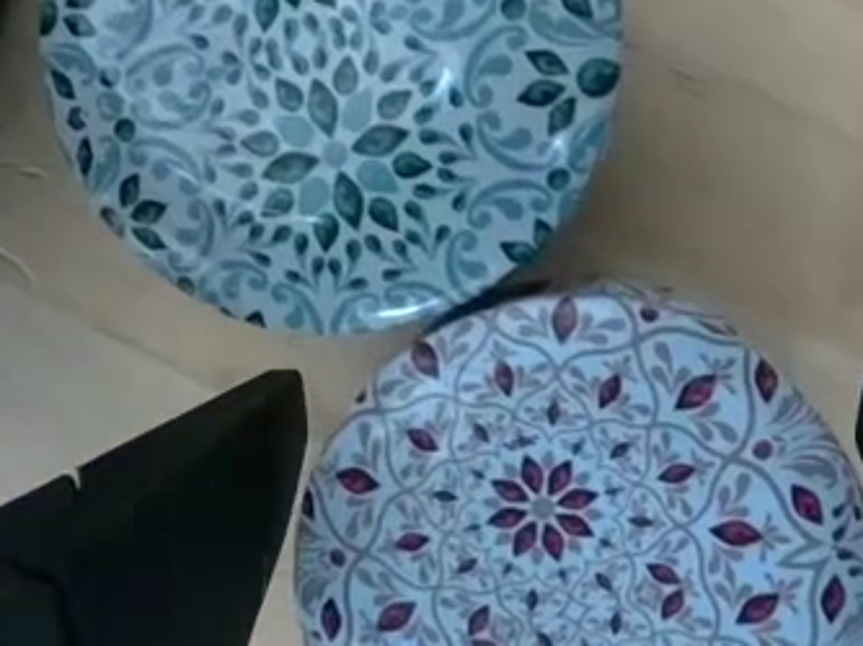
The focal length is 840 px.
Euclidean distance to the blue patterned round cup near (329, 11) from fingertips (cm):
5.8
